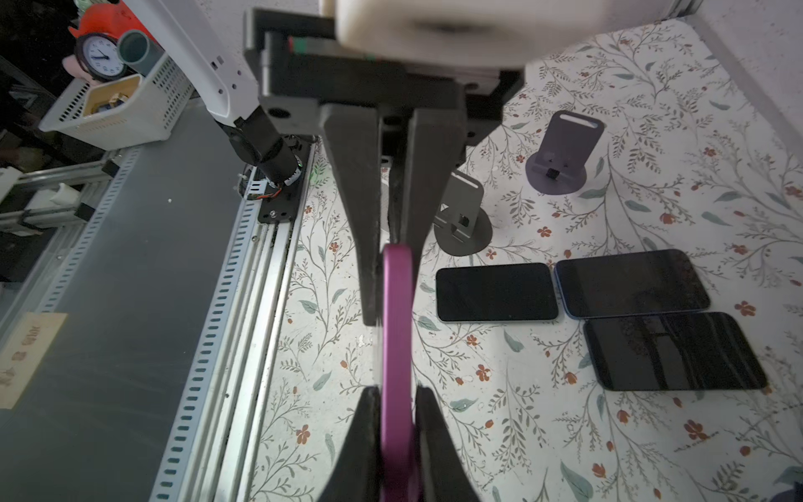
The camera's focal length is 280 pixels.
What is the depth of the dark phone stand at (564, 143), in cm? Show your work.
Real span ≈ 11.5 cm
Edge pixels: (547, 194), (576, 113)
Span in the image = √((576 - 547)² + (194 - 113)²) = 86 px
Distance from the camera = focal length · real span / span in the image = 280 · 11.5 / 86 = 37.4 cm
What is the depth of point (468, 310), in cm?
35.6
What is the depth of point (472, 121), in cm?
11.8
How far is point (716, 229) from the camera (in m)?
0.349
